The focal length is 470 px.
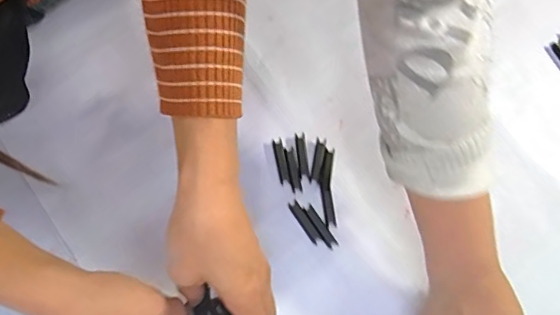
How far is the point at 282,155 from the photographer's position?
1.546ft

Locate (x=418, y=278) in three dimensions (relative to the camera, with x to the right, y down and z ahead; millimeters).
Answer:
(128, 114, 456)

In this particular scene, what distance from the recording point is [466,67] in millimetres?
314

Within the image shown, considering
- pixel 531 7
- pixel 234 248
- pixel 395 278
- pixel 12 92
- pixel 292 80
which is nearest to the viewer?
pixel 234 248

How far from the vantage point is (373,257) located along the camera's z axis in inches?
17.95

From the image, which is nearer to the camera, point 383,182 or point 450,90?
point 450,90

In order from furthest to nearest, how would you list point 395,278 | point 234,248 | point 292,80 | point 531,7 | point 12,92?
point 531,7 > point 292,80 > point 395,278 > point 12,92 > point 234,248

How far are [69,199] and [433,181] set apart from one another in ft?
1.06

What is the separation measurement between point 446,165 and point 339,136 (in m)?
0.16

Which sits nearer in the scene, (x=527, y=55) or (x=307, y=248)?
(x=307, y=248)

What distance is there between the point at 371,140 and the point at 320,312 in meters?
0.18

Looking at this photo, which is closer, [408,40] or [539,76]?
[408,40]

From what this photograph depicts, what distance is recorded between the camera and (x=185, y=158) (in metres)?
0.28

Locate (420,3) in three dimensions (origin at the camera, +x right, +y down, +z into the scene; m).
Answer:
(0.080, -0.089, 0.288)

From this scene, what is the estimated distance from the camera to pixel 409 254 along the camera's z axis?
0.46 metres

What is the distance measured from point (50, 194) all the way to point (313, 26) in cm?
32.3

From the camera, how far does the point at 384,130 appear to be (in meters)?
0.36

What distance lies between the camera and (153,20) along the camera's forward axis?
0.989 feet

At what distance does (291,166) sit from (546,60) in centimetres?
30.4

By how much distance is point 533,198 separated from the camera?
0.50 metres

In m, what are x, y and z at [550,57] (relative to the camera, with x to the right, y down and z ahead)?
(0.287, -0.106, 0.547)

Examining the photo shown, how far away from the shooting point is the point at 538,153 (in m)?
0.51

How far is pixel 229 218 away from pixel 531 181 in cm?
35.4
